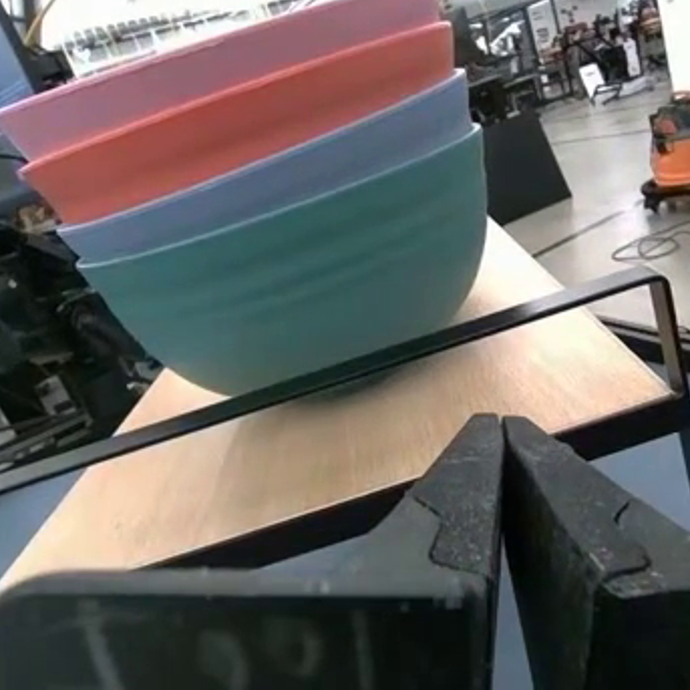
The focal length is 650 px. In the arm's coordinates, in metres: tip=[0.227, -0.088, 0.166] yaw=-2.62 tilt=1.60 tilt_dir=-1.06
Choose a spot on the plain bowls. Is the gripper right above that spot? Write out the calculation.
Plain bowls: pixel (282, 198)
Where the gripper would land: below the image
Offset right in the image ≈ -0.045 m
Offset up in the image ≈ 0.090 m
Image right, in the arm's axes = (cos(yaw), sin(yaw)) = (cos(-2.62), sin(-2.62)) = (-0.867, -0.498)
Image up, in the arm's axes = (-sin(yaw), cos(yaw)) = (0.498, -0.867)
Move = offset right * image right + offset up * image up = -0.045 * (-0.867, -0.498) + 0.090 * (0.498, -0.867) = (0.084, -0.056) m
Goal = tip + move = (0.227, -0.088) + (0.084, -0.056) = (0.311, -0.144) m
Distance to move = sqrt(0.084^2 + (-0.056)^2) = 0.101 m
Lined up (within 0.02 m)? 0.101 >= 0.02, so no
